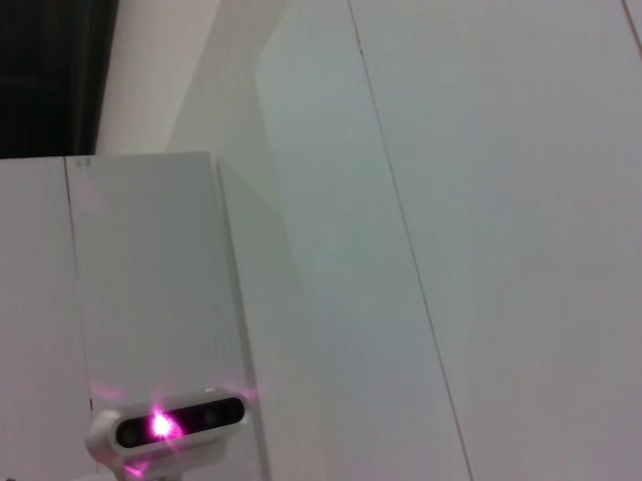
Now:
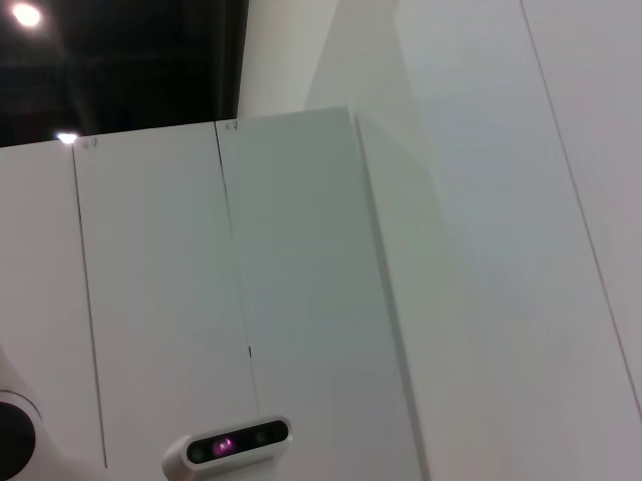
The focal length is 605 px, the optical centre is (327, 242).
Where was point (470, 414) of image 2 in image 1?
[317, 462]
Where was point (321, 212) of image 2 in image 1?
[177, 256]
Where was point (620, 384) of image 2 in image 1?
[447, 428]
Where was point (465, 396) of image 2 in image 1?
[313, 444]
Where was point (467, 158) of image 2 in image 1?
[320, 210]
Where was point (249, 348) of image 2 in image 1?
[90, 401]
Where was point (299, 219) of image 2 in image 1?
[153, 263]
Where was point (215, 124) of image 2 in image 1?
[65, 160]
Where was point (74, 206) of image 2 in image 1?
out of view
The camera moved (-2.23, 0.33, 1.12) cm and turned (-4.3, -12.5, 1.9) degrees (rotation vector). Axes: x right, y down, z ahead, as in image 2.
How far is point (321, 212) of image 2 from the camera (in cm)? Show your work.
Same point in image 1: (177, 256)
Lens distortion: small
Corrected for the turn = (177, 256) rotated by (4.3, 12.5, -1.9) degrees = (312, 213)
Parallax in x = 312 - 321 = -9 px, too small to triangulate
Depth by eye ≈ 147.1 cm
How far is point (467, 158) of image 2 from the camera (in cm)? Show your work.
Same point in image 1: (320, 210)
Lens distortion: small
Corrected for the turn = (320, 210) rotated by (4.3, 12.5, -1.9) degrees = (452, 161)
Parallax in x = 452 - 467 = -15 px
Pixels from centre = 452 - 327 = 125 px
Depth = (focal length × move right - pixels from centre × move ahead) / parallax = (605 × (-2.23) - 125 × 1.12) / (-15) = (-1349.15 - 140) / (-15) = -1489.15 / (-15) = 99.3 cm
